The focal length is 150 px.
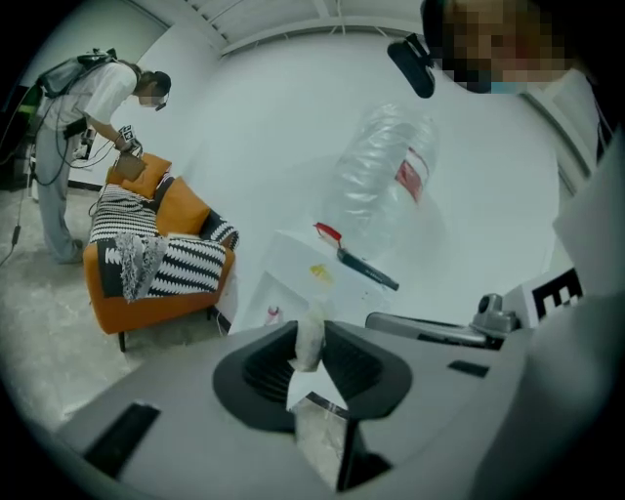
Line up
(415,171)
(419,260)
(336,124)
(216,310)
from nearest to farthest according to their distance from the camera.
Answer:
(415,171) < (419,260) < (336,124) < (216,310)

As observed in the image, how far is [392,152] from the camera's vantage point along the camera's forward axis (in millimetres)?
275

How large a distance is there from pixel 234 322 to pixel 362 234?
1.366 feet

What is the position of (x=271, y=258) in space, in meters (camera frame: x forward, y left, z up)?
(0.327, 0.091, -0.019)

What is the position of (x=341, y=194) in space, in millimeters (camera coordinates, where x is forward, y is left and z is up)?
(326, -68, 128)

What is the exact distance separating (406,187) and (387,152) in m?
0.090

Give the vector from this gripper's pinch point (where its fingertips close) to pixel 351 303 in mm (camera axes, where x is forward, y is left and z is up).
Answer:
(170, -70, -53)

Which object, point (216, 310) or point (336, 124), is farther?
point (216, 310)

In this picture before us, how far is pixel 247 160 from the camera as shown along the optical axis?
0.760m

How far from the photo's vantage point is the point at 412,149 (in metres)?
0.266

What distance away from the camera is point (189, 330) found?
71.6 centimetres

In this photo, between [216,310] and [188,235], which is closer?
[188,235]

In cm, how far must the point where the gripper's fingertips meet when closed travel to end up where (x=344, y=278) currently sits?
18.2

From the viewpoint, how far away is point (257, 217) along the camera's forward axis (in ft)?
2.401

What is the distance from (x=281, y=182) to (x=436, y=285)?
0.834m

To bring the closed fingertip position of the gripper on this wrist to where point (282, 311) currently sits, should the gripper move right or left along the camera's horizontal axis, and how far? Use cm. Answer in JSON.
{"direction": "left", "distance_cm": 8.4}

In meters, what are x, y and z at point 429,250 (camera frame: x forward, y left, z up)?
(0.492, -0.461, -0.002)

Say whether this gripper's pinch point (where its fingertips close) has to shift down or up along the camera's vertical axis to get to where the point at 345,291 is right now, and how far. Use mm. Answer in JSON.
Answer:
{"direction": "down", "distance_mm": 29}

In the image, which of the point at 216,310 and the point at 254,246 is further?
the point at 216,310

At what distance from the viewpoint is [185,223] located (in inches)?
25.23

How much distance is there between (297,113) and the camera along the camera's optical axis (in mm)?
669

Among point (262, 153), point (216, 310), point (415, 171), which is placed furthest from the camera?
point (216, 310)

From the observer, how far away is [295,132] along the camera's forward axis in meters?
0.671

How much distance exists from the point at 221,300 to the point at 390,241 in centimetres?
98.0

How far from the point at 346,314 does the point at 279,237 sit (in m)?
0.217

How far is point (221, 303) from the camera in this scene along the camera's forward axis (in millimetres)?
833

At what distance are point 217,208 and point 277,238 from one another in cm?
76.7
